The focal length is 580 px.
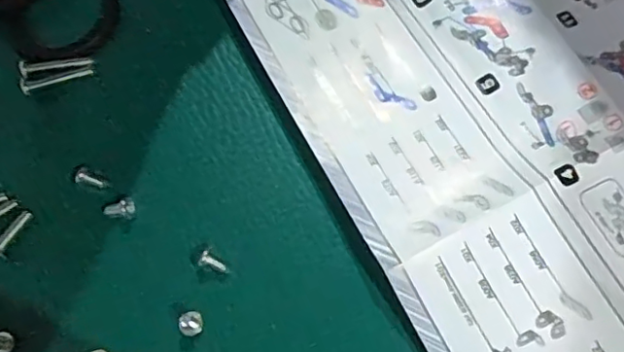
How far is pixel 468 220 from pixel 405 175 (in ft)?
0.071

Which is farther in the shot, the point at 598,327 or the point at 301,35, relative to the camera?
the point at 301,35

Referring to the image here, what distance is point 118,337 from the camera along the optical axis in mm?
156

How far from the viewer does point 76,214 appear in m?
0.170

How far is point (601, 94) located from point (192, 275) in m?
0.130

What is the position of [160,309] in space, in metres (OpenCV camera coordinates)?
(-0.042, 0.037, 0.159)

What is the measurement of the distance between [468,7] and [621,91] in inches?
2.08

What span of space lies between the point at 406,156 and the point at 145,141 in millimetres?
80

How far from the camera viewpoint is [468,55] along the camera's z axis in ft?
0.591

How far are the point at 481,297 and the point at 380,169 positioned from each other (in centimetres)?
4.4

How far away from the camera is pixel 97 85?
185 mm

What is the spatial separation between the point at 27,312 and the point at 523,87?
0.156 m

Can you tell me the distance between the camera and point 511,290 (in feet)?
0.500

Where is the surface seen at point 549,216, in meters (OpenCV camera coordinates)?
(0.064, 0.011, 0.156)

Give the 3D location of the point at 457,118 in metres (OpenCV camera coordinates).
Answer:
(0.043, -0.017, 0.172)

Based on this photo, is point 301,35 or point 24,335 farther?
point 301,35

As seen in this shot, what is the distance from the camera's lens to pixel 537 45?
0.583 ft

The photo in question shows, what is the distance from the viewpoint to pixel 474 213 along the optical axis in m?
0.157

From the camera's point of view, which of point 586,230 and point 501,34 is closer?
point 586,230

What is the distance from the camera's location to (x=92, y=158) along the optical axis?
17.7 cm

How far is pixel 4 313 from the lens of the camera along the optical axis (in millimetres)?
159
